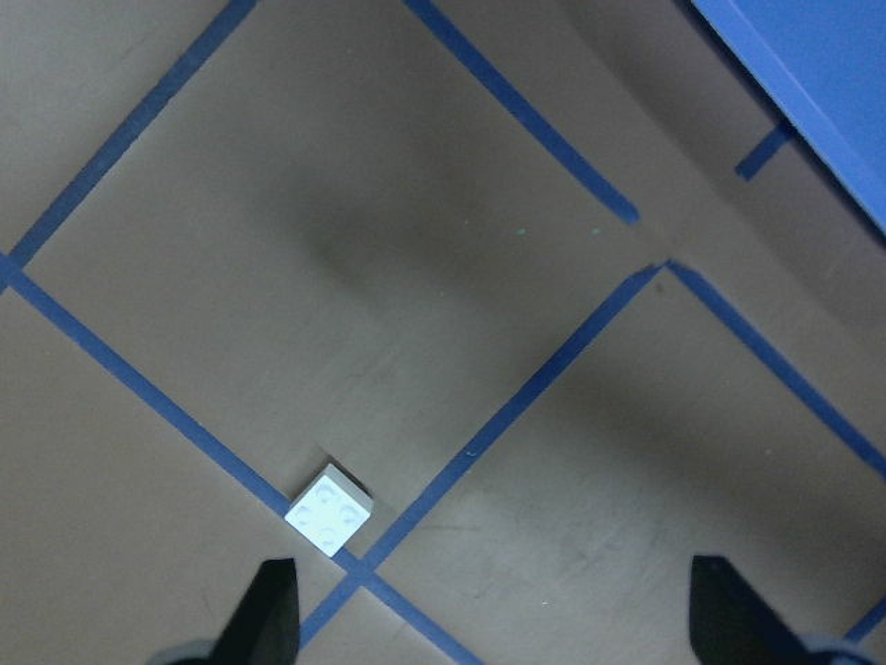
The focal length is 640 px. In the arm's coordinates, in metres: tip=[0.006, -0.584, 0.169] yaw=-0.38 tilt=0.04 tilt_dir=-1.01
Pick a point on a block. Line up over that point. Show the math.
Block: pixel (334, 506)
Spot straight below the gripper: (458, 399)
Offset right in the picture ≈ -0.066 m
Offset up in the picture ≈ -0.056 m
Picture right, in the arm's axes = (cos(yaw), sin(yaw)) = (cos(-0.38), sin(-0.38)) = (0.929, -0.371)
Picture up, in the arm's axes = (-sin(yaw), cos(yaw)) = (0.371, 0.929)
Move = offset right * picture right + offset up * picture up = -0.066 * (0.929, -0.371) + (-0.056) * (0.371, 0.929) = (-0.082, -0.028) m
Target = tip + move = (0.006, -0.584) + (-0.082, -0.028) = (-0.076, -0.612) m
Distance to move = sqrt((-0.082)^2 + (-0.028)^2) = 0.087 m
Lined up before moving (within 0.02 m)? 0.087 >= 0.02, so no
